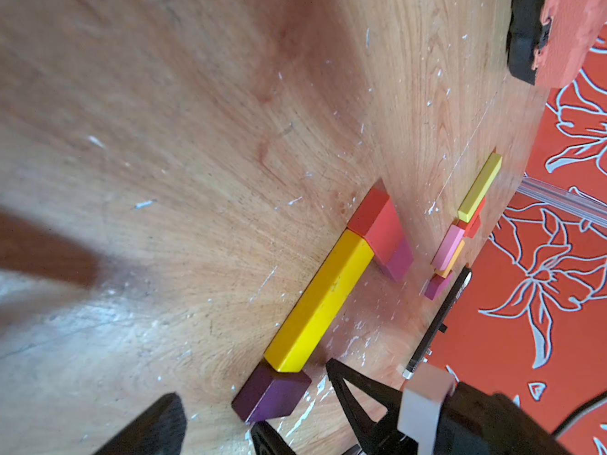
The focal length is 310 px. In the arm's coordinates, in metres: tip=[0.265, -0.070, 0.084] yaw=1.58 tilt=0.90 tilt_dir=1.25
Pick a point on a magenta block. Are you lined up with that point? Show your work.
Magenta block: at (270, 394)
Spot straight below the gripper: (208, 290)
Error right in the picture ~ 0.007 m
Error up in the picture ~ -0.089 m
Picture right, in the arm's axes = (cos(yaw), sin(yaw)) = (cos(1.58), sin(1.58)) = (-0.009, 1.000)
Picture up, in the arm's axes = (-sin(yaw), cos(yaw)) = (-1.000, -0.009)
Move = error right * picture right + error up * picture up = 0.007 * (-0.009, 1.000) + (-0.089) * (-1.000, -0.009) = (0.089, 0.008) m
New position = tip + move = (0.265, -0.070) + (0.089, 0.008) = (0.354, -0.062) m
Length of the move = sqrt(0.089**2 + 0.008**2) = 0.089 m
Lined up (within 0.02 m)? 0.089 >= 0.02, so no
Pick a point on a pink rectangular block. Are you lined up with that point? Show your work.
Pink rectangular block: at (453, 236)
Spot straight below the gripper: (208, 290)
Error right in the picture ~ 0.310 m
Error up in the picture ~ -0.175 m (measured in the arm's xy plane; from this camera angle, the point appears above the landing spot)
Picture right, in the arm's axes = (cos(yaw), sin(yaw)) = (cos(1.58), sin(1.58)) = (-0.009, 1.000)
Picture up, in the arm's axes = (-sin(yaw), cos(yaw)) = (-1.000, -0.009)
Move = error right * picture right + error up * picture up = 0.310 * (-0.009, 1.000) + (-0.175) * (-1.000, -0.009) = (0.172, 0.312) m
New position = tip + move = (0.265, -0.070) + (0.172, 0.312) = (0.437, 0.242) m
Length of the move = sqrt(0.172**2 + 0.312**2) = 0.356 m
Lined up (within 0.02 m)? 0.356 >= 0.02, so no
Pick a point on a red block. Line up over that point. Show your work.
Red block: at (374, 223)
Spot straight below the gripper: (208, 290)
Error right in the picture ~ 0.101 m
Error up in the picture ~ -0.021 m (measured in the arm's xy plane; from this camera angle, the point appears above the landing spot)
Picture right, in the arm's axes = (cos(yaw), sin(yaw)) = (cos(1.58), sin(1.58)) = (-0.009, 1.000)
Picture up, in the arm's axes = (-sin(yaw), cos(yaw)) = (-1.000, -0.009)
Move = error right * picture right + error up * picture up = 0.101 * (-0.009, 1.000) + (-0.021) * (-1.000, -0.009) = (0.020, 0.101) m
New position = tip + move = (0.265, -0.070) + (0.020, 0.101) = (0.285, 0.031) m
Length of the move = sqrt(0.020**2 + 0.101**2) = 0.103 m
Lined up before the move (within 0.02 m)? 0.103 >= 0.02, so no
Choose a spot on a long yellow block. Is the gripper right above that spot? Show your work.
Long yellow block: at (301, 331)
Spot straight below the gripper: (208, 290)
Error right in the picture ~ 0.037 m
Error up in the picture ~ -0.062 m
Picture right, in the arm's axes = (cos(yaw), sin(yaw)) = (cos(1.58), sin(1.58)) = (-0.009, 1.000)
Picture up, in the arm's axes = (-sin(yaw), cos(yaw)) = (-1.000, -0.009)
Move = error right * picture right + error up * picture up = 0.037 * (-0.009, 1.000) + (-0.062) * (-1.000, -0.009) = (0.062, 0.038) m
New position = tip + move = (0.265, -0.070) + (0.062, 0.038) = (0.327, -0.032) m
Length of the move = sqrt(0.062**2 + 0.038**2) = 0.073 m
Lined up (within 0.02 m)? 0.073 >= 0.02, so no
